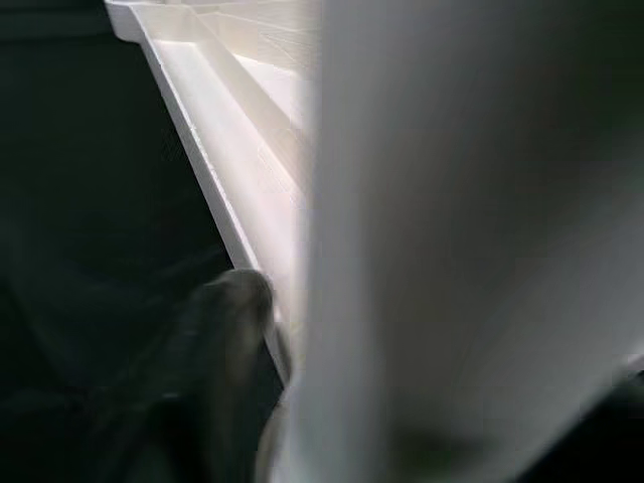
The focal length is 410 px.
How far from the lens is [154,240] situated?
220mm
